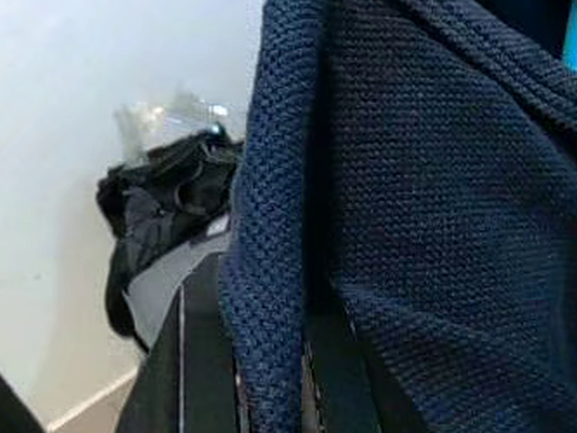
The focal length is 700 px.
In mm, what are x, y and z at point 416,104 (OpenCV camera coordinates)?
(18, -16, 104)

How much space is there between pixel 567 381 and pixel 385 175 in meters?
0.05

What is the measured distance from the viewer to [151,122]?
108.3cm

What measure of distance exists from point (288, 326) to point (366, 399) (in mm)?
11

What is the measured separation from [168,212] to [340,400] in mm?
995

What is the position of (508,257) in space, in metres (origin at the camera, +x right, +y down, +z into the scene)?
(0.034, 0.006, 0.116)

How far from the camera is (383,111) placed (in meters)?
0.10

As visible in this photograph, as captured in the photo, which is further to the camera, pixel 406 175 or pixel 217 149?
pixel 217 149

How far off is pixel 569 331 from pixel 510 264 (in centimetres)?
2.2

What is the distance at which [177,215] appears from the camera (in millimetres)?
1049

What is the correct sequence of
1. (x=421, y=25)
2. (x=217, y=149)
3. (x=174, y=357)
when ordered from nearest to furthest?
(x=174, y=357) < (x=421, y=25) < (x=217, y=149)

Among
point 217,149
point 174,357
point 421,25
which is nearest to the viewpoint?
point 174,357

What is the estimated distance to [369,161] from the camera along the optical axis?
0.335 ft

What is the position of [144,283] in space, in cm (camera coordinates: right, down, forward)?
(-21.5, 9.9, 103.5)

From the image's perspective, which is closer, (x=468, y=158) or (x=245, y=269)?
(x=245, y=269)

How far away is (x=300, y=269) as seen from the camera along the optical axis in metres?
0.08

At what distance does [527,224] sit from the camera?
0.386ft

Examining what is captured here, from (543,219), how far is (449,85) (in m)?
0.03

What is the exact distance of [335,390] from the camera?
0.08 m

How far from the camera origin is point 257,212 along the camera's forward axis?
0.270ft

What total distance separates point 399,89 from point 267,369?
1.85 inches

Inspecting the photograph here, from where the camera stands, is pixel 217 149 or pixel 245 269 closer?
pixel 245 269

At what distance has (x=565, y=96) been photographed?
0.12 m
